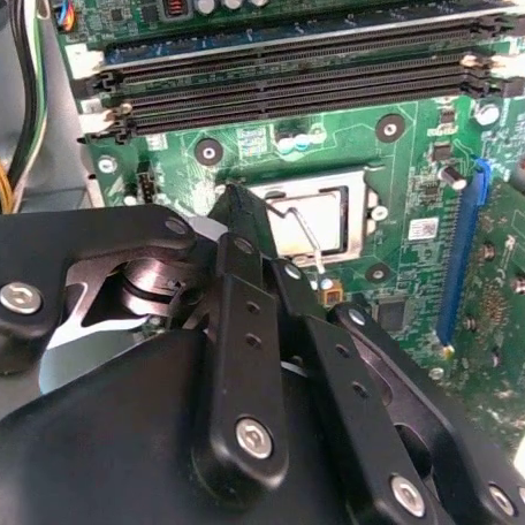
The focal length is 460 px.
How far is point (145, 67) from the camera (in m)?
0.166
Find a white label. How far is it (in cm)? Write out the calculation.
Location: (421, 228)
Endpoints: (409, 230), (438, 227)
Size in pixels = sqrt((438 - 409)**2 + (230 - 227)**2) = 29 px
Actual size ~ 1.4 cm
Distance = focal length * actual size / size in pixels = 460 * 1.4 / 29 = 22.2 cm
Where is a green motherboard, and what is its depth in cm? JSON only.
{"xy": [212, 128], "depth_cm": 18.6}
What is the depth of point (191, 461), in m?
0.066
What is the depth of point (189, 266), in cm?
11.4
